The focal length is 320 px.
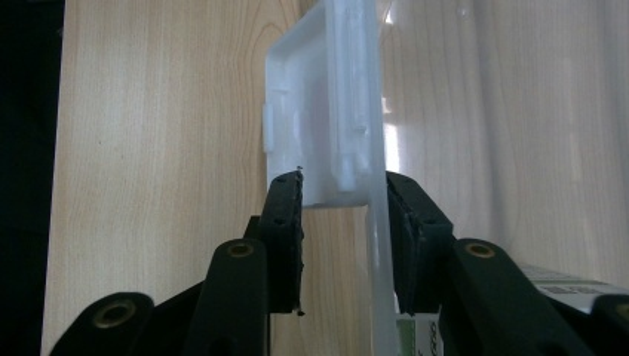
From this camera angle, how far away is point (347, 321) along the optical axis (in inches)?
6.68

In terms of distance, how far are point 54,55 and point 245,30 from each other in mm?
134

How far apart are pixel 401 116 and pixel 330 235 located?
0.078 meters

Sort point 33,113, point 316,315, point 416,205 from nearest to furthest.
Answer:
point 416,205 < point 316,315 < point 33,113

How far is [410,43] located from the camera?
18.8cm

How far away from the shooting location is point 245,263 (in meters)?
0.067

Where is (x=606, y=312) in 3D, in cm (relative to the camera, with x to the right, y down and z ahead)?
(4.9, 2.3, 5.4)

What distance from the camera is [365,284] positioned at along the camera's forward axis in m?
0.172

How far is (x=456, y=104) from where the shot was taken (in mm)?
183

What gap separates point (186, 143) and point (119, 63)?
6.5 cm

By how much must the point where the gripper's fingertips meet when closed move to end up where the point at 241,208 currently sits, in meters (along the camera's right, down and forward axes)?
(-0.049, 0.010, 0.066)

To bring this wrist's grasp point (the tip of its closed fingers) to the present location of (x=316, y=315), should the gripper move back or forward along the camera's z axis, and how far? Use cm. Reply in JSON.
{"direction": "forward", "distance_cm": 5.8}

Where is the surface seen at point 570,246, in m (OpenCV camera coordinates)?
(0.138, 0.037, 0.171)

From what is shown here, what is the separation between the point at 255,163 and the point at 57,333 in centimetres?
13.9

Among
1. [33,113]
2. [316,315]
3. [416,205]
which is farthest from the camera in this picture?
[33,113]

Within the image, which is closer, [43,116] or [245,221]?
[245,221]

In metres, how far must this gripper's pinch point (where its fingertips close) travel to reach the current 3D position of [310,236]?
0.069

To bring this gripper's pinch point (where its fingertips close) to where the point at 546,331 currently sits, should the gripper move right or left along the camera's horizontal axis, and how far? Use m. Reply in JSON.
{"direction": "right", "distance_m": 0.027}

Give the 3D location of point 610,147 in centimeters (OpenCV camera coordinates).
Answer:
(16.5, -1.7, 17.8)

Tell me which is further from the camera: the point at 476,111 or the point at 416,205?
the point at 476,111

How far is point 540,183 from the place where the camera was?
0.176m

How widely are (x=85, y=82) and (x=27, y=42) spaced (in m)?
0.071

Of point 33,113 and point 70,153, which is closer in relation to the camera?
point 70,153

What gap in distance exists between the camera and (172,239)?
0.177m

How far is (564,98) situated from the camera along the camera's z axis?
7.16 inches

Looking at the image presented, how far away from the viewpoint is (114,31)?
0.636ft

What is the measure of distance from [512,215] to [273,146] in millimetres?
134
